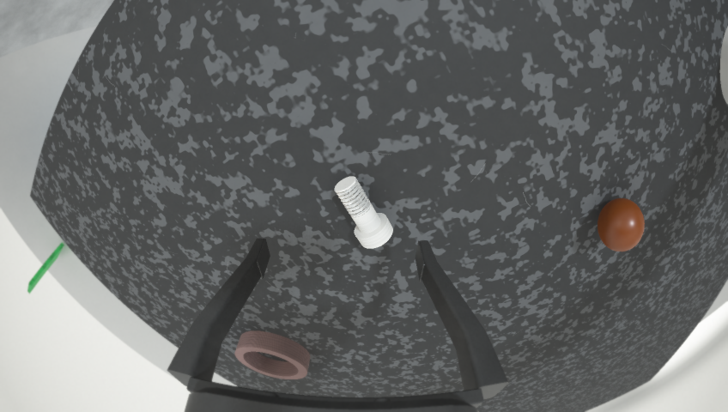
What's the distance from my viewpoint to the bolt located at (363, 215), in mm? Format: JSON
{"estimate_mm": 184}

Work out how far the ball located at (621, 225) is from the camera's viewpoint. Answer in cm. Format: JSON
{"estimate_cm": 15.8}

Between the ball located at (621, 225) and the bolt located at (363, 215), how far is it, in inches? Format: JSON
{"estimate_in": 7.5}

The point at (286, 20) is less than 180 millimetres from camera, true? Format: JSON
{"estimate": true}

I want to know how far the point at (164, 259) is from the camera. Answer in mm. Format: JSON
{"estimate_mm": 264}

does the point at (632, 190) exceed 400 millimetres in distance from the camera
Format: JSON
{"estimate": false}

